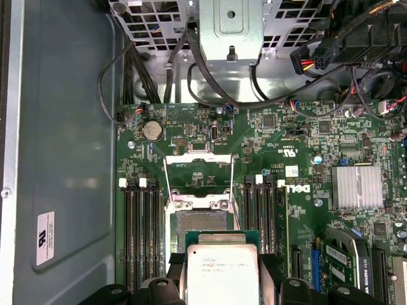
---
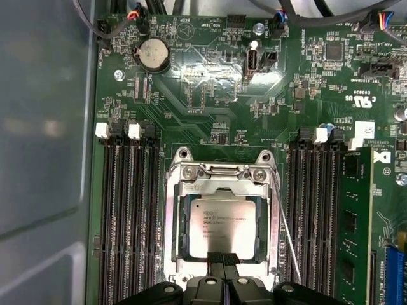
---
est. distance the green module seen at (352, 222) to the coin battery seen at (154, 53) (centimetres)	16.4
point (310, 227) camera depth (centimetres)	16.6
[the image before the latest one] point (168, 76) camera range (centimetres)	28.9
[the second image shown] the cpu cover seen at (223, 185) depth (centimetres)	16.3
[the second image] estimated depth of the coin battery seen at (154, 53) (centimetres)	16.7
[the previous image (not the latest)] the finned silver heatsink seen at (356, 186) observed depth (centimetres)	24.9
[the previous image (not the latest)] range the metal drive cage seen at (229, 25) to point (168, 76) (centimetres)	11.5
